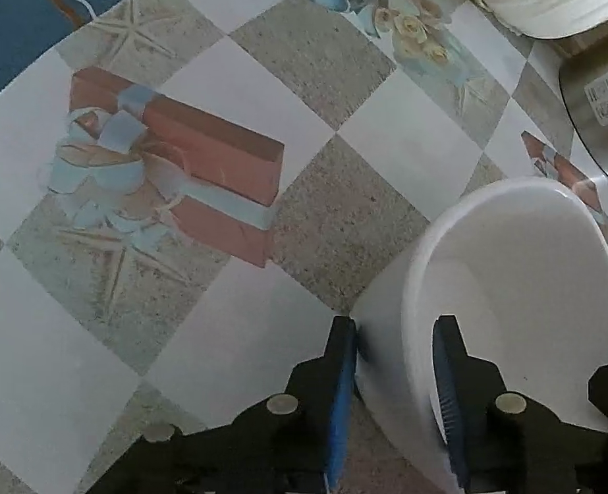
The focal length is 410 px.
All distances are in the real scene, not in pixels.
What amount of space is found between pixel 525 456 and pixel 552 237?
0.105 metres

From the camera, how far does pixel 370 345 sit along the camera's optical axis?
0.349 feet

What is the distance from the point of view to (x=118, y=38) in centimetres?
14.2

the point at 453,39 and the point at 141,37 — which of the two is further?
the point at 453,39

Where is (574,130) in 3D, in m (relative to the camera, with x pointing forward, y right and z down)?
(0.256, 0.210, -0.092)

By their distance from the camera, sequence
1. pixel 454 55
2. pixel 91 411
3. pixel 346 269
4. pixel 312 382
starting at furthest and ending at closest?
1. pixel 454 55
2. pixel 346 269
3. pixel 91 411
4. pixel 312 382

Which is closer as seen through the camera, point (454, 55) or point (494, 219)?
point (494, 219)

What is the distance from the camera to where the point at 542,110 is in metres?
0.239

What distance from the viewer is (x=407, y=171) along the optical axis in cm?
17.9

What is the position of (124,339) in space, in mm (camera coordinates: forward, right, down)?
(123, -61, 31)

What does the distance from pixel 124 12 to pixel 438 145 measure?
0.165m

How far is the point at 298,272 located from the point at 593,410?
131 millimetres

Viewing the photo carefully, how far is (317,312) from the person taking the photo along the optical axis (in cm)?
14.9

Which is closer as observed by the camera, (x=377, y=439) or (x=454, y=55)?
(x=377, y=439)

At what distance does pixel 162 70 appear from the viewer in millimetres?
147

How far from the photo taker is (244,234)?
0.146 metres

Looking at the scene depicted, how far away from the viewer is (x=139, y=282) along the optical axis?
0.130m

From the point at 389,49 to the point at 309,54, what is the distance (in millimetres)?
50

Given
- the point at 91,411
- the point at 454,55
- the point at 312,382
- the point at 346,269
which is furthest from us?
the point at 454,55

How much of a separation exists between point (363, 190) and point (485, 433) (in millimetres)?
118

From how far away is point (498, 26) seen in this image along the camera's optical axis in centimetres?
24.6

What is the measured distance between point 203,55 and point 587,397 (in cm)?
21.2

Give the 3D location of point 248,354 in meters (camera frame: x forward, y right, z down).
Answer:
(0.137, -0.020, 0.037)
